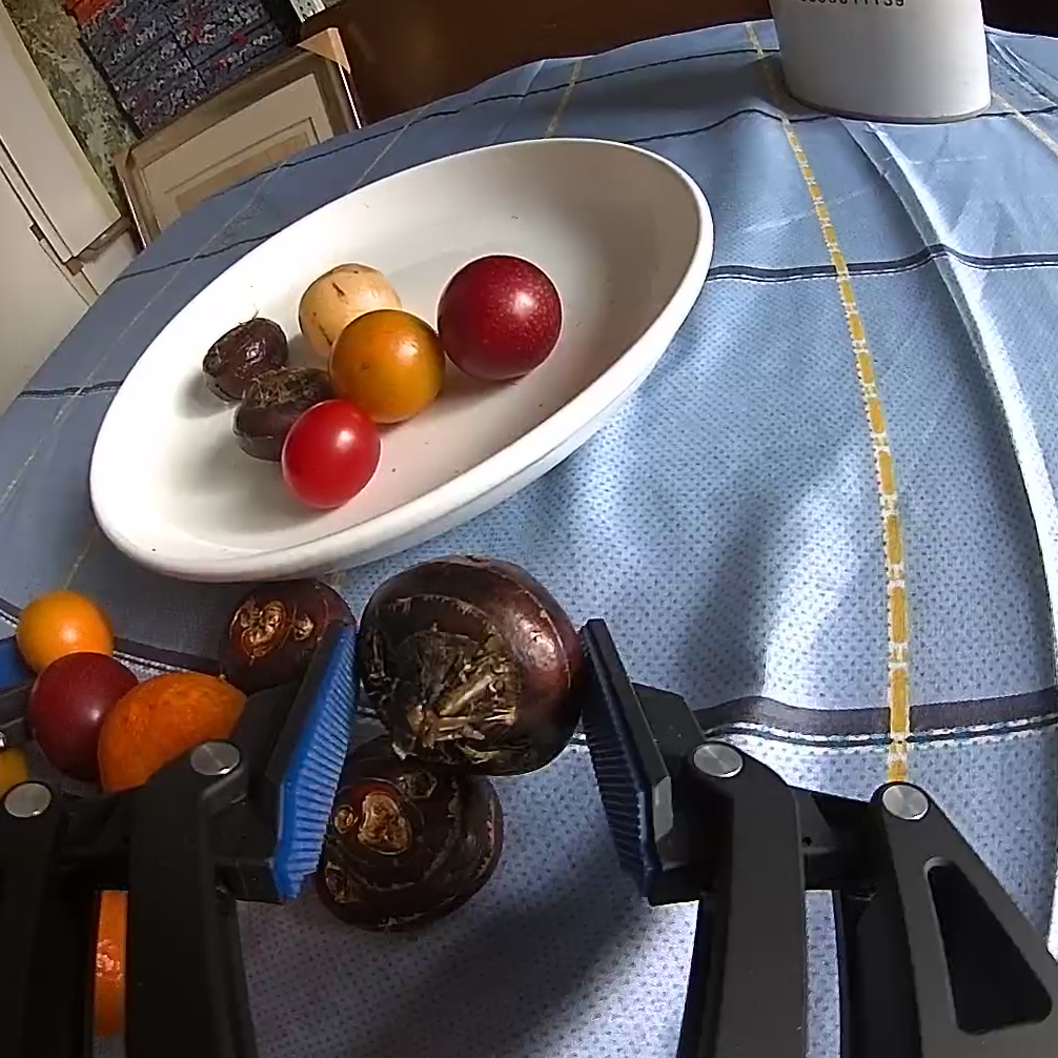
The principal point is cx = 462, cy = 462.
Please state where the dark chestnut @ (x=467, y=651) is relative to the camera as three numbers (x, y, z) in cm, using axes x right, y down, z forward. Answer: 0.0, 2.9, 10.4
